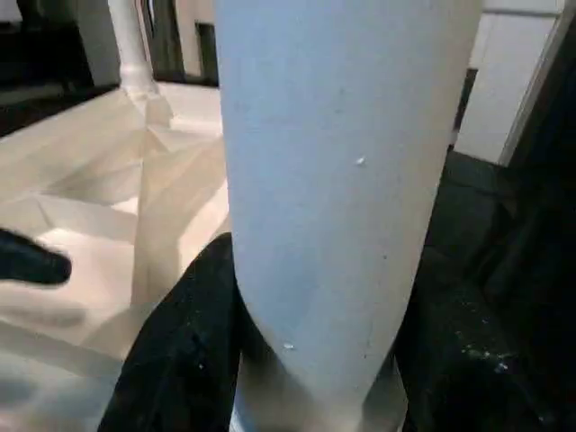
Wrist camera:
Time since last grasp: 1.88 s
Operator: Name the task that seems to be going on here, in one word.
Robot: Assembly
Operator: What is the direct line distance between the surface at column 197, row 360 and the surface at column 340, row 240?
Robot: Approximately 1.3 in.
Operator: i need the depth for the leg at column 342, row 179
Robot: Approximately 2.2 in.
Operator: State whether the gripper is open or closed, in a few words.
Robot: Closed around an object
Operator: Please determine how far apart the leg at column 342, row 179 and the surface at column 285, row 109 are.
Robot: Approximately 0.5 in.
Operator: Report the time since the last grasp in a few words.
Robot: 1.88 s
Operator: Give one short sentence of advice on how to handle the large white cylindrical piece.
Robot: Grip it firmly around its sides and keep it upright.
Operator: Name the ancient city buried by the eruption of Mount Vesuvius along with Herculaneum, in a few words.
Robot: Pompeii
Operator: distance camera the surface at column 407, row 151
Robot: Approximately 2.2 in.
